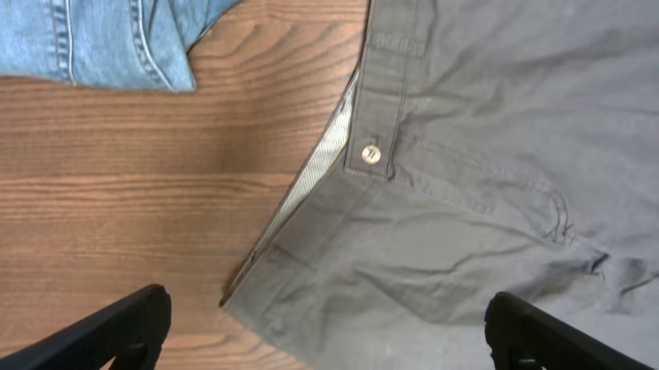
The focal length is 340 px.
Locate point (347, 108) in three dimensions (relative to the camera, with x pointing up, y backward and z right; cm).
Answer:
(6.6, -28.5, 1.4)

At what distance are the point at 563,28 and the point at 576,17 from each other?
0.012m

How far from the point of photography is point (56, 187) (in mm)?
295

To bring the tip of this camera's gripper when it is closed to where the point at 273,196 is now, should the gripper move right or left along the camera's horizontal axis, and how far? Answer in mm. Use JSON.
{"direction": "left", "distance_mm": 50}

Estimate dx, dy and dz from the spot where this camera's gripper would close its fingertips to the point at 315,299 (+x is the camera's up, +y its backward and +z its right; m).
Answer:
(-0.076, -0.227, -0.014)

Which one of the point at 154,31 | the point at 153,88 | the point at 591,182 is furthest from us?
the point at 591,182

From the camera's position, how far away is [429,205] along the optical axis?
305mm

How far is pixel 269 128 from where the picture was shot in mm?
287

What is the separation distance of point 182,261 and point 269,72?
190 mm

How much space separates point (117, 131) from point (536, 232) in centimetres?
38.9

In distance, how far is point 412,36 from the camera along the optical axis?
274 millimetres

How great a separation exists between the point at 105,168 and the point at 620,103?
0.454 m

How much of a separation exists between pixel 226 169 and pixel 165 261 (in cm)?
10.8

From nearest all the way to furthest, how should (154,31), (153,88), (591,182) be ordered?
1. (154,31)
2. (153,88)
3. (591,182)

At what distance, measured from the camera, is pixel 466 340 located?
0.336m

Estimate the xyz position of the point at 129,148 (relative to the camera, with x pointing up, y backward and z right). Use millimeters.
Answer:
(32, -288, -175)

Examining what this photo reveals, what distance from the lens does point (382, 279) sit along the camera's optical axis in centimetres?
31.9

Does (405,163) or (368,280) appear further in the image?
(368,280)

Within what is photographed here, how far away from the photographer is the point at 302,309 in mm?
324

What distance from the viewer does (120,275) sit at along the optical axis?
1.030ft

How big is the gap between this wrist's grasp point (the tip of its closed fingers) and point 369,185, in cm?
21.0

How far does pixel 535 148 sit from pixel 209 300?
333 millimetres

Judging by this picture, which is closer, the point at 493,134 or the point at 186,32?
the point at 186,32

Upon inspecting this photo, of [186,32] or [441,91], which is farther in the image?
[441,91]

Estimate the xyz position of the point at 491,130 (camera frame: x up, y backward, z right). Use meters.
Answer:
(0.049, -0.291, 0.141)

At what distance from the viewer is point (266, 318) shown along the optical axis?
0.326 meters

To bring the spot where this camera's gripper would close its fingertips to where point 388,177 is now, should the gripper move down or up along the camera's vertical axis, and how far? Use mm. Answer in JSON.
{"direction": "up", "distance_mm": 41}
